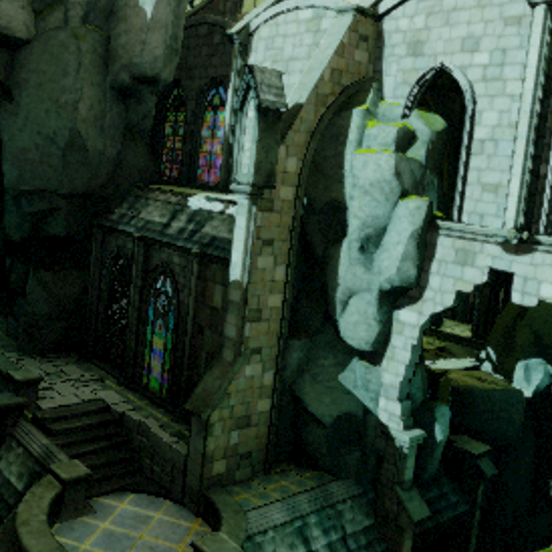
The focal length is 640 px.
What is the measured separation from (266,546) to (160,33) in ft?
58.2

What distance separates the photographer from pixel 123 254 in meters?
24.4

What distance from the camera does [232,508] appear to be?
18578mm

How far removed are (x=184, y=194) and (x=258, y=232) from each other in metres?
5.93

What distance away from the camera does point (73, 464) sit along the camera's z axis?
18.8m

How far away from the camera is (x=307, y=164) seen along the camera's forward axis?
1960 cm

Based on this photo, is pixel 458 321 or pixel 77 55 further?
pixel 458 321

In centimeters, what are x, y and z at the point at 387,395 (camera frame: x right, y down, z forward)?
(329, 357, 2092)

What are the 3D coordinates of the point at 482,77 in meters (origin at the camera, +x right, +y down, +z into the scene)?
(5.67, -5.67, 18.44)

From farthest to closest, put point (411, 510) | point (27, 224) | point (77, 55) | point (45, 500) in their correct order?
point (27, 224) → point (77, 55) → point (411, 510) → point (45, 500)

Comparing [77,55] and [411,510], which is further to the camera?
[77,55]

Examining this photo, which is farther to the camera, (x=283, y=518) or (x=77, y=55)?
(x=77, y=55)

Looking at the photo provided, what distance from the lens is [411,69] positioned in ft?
65.5

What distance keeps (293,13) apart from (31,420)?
55.7 feet

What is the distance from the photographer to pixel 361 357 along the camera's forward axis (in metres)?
21.5

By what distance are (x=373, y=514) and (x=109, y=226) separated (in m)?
14.0

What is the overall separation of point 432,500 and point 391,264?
909 cm

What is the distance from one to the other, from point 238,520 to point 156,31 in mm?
16994

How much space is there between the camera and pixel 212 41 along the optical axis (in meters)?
26.4

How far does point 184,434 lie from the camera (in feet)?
68.9

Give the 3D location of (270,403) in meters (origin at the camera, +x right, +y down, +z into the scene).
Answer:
(-0.30, 3.86, 20.63)

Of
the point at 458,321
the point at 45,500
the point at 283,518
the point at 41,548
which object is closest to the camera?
the point at 41,548

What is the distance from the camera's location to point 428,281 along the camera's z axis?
64.6ft
